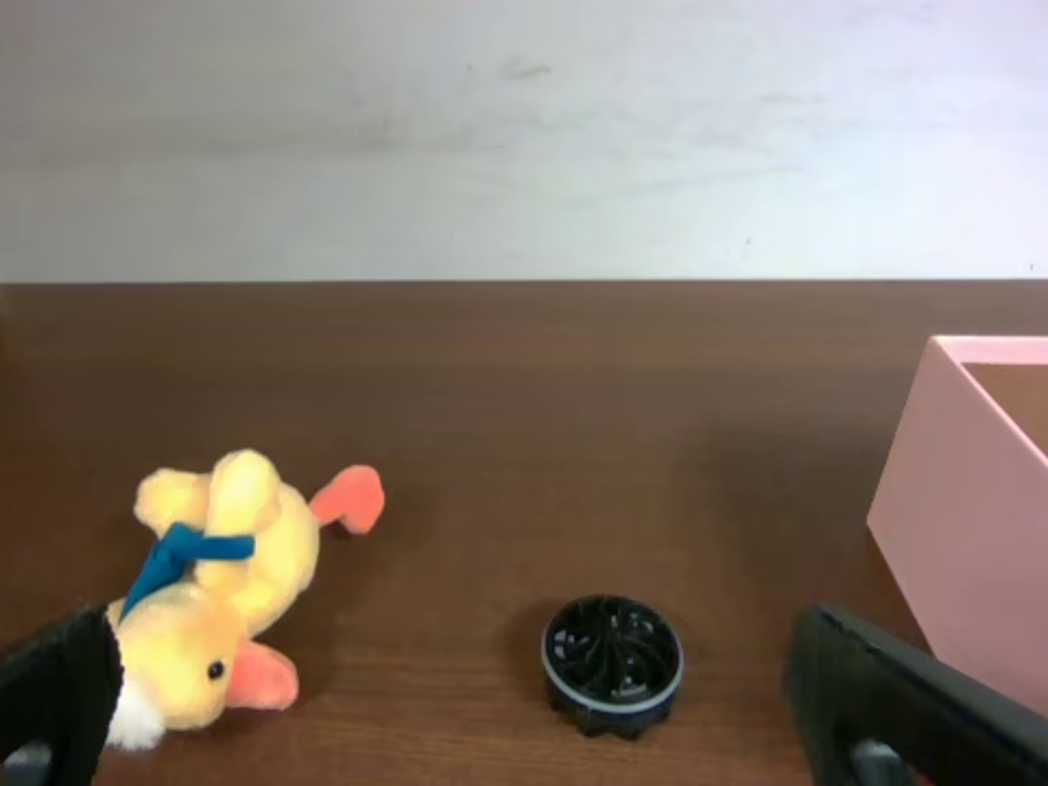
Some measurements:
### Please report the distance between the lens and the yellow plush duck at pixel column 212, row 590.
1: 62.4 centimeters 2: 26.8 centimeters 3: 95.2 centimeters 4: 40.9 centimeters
2

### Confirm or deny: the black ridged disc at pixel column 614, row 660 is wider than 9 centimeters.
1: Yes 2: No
2

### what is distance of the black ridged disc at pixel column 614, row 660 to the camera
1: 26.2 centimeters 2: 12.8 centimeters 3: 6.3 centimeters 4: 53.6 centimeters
1

